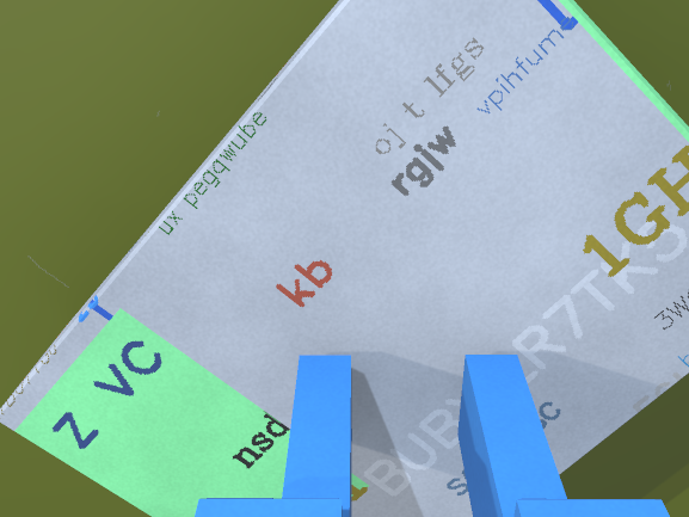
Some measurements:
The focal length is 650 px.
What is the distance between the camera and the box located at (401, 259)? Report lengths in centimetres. 12.8cm.
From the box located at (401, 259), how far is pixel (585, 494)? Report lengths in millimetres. 126mm.
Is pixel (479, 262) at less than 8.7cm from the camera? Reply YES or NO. NO.
